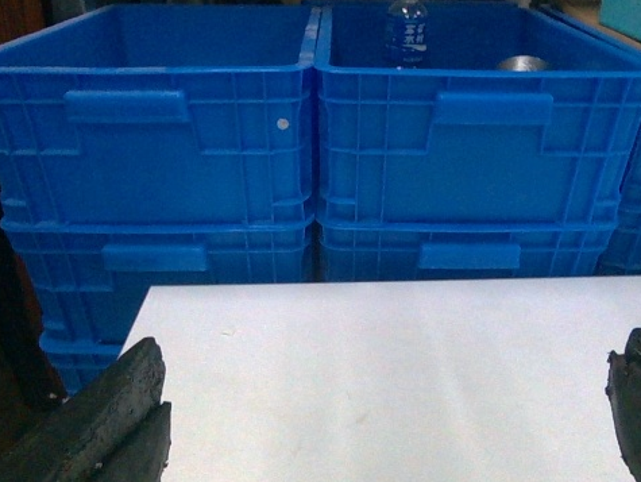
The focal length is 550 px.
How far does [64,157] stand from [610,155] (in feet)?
1.654

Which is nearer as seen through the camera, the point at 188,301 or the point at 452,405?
the point at 452,405

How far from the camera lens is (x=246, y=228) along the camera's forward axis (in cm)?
53.6

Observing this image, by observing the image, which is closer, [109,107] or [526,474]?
[526,474]

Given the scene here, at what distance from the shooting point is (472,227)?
1.769 ft

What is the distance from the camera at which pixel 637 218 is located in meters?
0.572

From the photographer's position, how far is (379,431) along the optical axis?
395 mm

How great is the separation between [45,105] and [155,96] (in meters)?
0.101

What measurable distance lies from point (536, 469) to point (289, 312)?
0.807ft

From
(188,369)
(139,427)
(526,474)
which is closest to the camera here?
(139,427)

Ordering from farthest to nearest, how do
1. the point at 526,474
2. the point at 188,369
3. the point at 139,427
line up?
the point at 188,369, the point at 526,474, the point at 139,427

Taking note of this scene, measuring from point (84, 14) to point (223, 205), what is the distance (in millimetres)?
382

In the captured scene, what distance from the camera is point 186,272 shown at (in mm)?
562

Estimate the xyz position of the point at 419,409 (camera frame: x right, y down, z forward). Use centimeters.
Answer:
(7.4, 12.8, 41.1)

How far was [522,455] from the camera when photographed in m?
0.372

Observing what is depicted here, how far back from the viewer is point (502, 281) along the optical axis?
0.549 m

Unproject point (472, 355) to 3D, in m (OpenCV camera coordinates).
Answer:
(0.129, 0.098, 0.460)

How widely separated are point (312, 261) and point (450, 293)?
0.487ft

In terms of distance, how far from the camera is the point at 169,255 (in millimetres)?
542

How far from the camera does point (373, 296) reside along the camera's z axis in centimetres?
53.1

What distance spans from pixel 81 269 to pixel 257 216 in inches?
7.49

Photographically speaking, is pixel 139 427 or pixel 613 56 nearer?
pixel 139 427

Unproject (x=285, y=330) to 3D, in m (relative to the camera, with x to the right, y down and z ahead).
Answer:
(-0.031, 0.080, 0.492)
